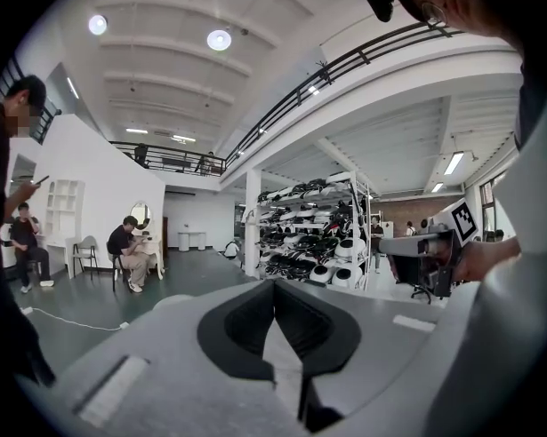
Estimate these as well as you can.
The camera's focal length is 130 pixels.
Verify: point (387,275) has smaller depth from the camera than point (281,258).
no
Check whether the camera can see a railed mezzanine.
yes
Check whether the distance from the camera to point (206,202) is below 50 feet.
yes
